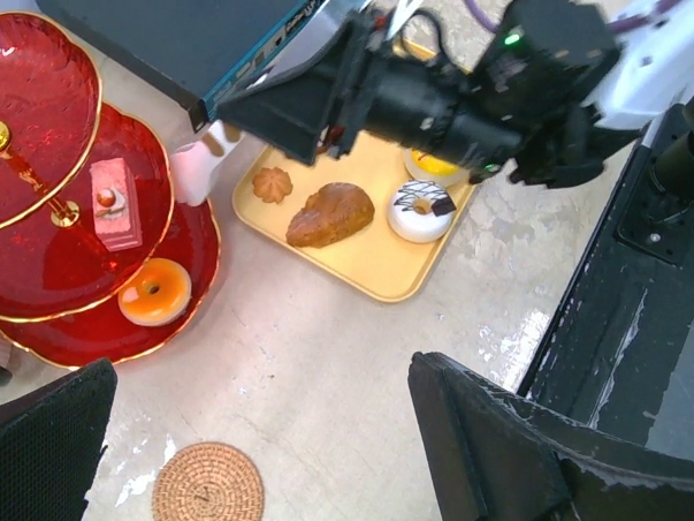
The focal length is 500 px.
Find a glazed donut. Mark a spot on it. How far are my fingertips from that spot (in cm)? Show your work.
Where the fingertips would meet: pixel (270, 365), depth ≈ 14.8 cm
Glazed donut: pixel (154, 294), depth ≈ 46.7 cm
Forward = object depth - fingertip depth = 46.7 - 14.8 = 31.9 cm
Right of the fingertips ≈ -12.6 cm
Down from the fingertips ≈ -1.3 cm
Distance = √(forward² + right² + down²) = √(31.9² + (-12.6)² + (-1.3)²) = 34.3 cm
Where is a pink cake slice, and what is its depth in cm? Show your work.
Position in the image: (114, 185)
Edge pixels: (109, 160), (120, 249)
Apparent size = √((120 - 109)² + (249 - 160)²) = 90 px
Actual size ≈ 7.1 cm
Depth = focal length · actual size / apparent size = 500 · 7.1 / 90 = 39.4 cm
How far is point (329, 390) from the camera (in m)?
0.476
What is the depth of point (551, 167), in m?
0.345
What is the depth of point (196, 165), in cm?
38.4
